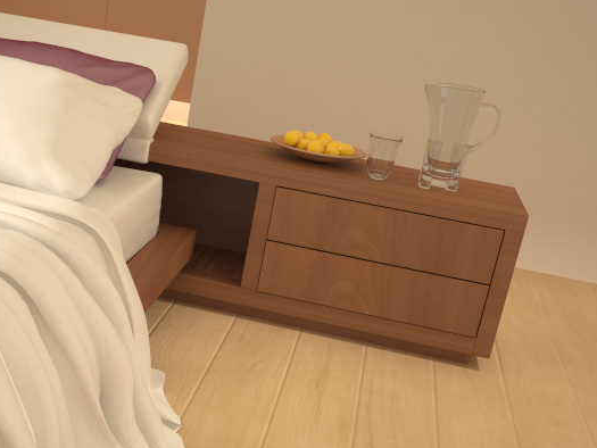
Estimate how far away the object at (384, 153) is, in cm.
334.5
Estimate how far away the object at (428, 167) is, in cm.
330.9
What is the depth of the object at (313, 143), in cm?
350.9
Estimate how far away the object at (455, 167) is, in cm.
333.3
